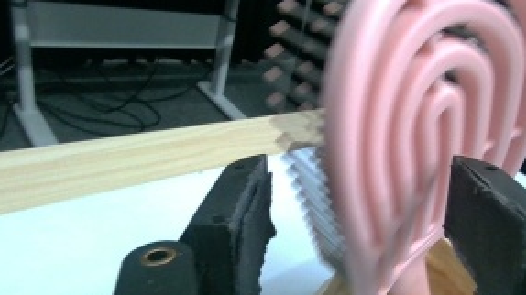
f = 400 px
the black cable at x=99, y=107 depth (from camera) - 61 in.
